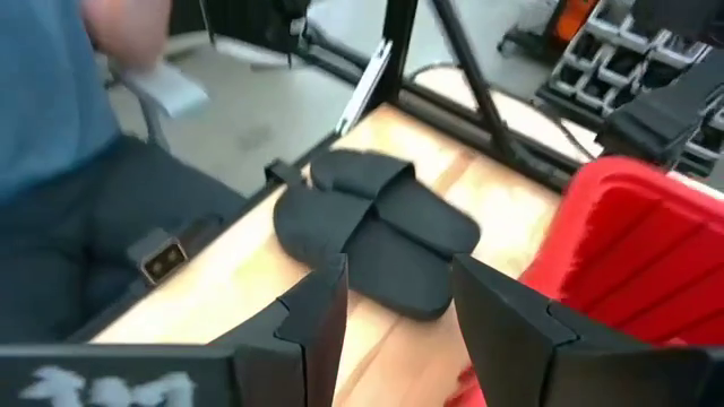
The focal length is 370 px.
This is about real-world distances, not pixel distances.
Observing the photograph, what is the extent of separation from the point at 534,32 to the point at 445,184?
92.89 inches

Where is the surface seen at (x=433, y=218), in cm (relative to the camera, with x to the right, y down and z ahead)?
(8.7, 1.3, 45.4)

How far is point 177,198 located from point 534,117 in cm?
65.7

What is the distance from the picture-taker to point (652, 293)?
331 millimetres

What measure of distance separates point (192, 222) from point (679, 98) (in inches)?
21.52

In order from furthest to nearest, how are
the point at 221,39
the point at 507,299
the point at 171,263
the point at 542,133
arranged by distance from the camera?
the point at 221,39, the point at 542,133, the point at 171,263, the point at 507,299

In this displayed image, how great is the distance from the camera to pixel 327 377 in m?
0.08

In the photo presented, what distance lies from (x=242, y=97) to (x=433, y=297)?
180.4 centimetres

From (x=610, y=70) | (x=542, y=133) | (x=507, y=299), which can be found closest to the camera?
(x=507, y=299)

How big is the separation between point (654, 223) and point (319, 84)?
76.63 inches

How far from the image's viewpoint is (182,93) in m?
0.70

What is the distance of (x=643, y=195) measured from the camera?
283 mm

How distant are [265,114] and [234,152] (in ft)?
0.96

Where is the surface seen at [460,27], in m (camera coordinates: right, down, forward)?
(0.132, -0.244, 0.494)

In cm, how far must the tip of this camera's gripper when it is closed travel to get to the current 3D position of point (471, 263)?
2.2

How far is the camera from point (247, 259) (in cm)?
43.1

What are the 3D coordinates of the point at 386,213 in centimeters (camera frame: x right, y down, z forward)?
(2.8, 0.6, 45.2)

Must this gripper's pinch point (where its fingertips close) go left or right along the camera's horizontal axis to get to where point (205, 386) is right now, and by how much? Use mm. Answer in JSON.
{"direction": "left", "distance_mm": 26}

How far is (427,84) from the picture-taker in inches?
26.22

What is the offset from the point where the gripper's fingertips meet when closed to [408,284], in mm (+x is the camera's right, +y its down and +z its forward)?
(40, 65, 294)

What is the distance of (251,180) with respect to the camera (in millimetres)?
1585

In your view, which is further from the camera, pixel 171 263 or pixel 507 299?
pixel 171 263

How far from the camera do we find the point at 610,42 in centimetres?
174.0

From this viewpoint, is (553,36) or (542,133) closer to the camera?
(542,133)

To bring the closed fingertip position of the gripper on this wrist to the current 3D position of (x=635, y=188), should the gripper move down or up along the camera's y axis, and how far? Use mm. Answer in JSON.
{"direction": "up", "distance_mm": 34}

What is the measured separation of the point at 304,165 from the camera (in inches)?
20.97

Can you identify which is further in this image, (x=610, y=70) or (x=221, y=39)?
(x=221, y=39)
